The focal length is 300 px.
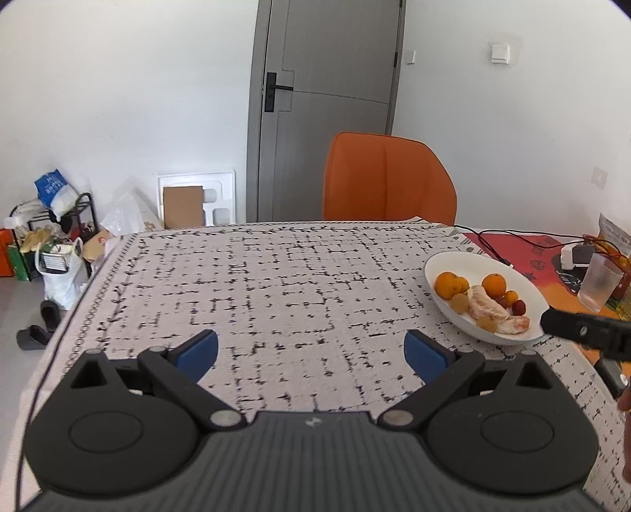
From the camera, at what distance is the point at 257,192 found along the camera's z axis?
5.617ft

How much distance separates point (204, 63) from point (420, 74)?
1.193m

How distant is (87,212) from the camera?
141.2 cm

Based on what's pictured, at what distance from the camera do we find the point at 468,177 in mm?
1138

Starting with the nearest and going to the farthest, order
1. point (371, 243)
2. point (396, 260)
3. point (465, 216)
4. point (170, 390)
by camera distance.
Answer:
point (170, 390), point (396, 260), point (371, 243), point (465, 216)

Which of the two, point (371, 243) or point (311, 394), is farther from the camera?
point (371, 243)

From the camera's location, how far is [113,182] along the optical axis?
1.432 metres

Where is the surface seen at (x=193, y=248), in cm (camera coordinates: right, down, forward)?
(-19.3, -2.4, 44.6)

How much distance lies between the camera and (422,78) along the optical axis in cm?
131.4

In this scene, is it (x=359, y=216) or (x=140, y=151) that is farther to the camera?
(x=140, y=151)

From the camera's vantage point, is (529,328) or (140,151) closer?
(529,328)

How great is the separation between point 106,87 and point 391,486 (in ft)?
6.289

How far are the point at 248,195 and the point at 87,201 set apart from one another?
104.6 cm

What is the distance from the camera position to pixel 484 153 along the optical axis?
102.3cm

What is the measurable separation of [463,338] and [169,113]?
1.697 m

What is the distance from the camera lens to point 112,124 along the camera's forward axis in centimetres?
125.9

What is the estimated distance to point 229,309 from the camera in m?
0.329

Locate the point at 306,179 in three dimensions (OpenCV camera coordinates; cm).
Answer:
(-3.9, -51.2, 174.2)

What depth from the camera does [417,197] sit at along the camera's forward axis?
0.895 meters

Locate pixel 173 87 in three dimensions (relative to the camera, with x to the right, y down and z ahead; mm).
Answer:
(-769, -966, 1271)

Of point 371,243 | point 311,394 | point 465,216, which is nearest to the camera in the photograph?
point 311,394

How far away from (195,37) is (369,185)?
4.341 ft

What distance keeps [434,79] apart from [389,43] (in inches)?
18.58
